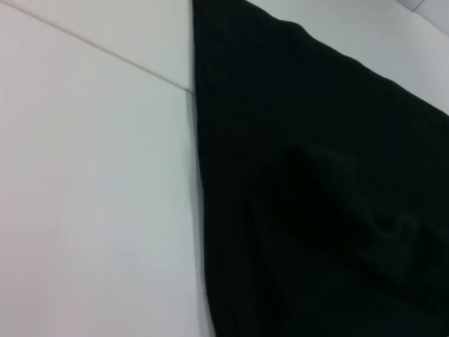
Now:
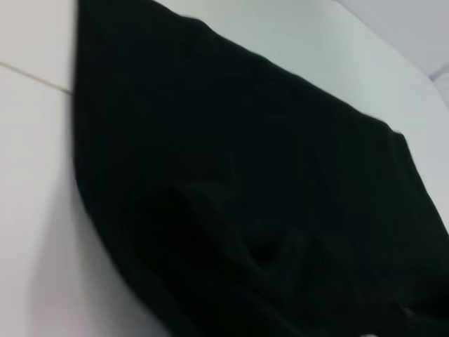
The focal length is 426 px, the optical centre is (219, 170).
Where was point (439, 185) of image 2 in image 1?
out of view
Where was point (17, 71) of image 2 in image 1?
[148, 72]
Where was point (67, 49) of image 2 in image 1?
[187, 54]
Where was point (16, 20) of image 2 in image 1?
[144, 28]
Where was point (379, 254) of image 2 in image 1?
out of view
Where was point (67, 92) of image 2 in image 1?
[190, 92]
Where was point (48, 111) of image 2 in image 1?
[175, 108]
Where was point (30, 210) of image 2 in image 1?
[169, 193]
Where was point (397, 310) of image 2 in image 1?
out of view
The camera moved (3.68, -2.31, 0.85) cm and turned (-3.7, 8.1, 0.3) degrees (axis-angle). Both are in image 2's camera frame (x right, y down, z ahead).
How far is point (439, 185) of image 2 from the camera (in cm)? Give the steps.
Same point in image 1: out of view, so can't triangulate
Estimated depth ≈ 66.4 cm
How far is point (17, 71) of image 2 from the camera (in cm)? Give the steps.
Same point in image 1: (148, 72)
Lens distortion: small
Corrected for the turn = (148, 72) rotated by (3.7, -8.1, -0.3) degrees = (82, 39)
Shift in x = 82 - 17 = 65 px
Pixels from centre = 82 - 219 = -137 px
Depth = (focal length * move right - pixels from centre * move ahead) / shift = (426 * 3.68 - (-137) * 0.85) / 65 = (1567.68 - (-116.45)) / 65 = 1684.13 / 65 = 25.9 cm
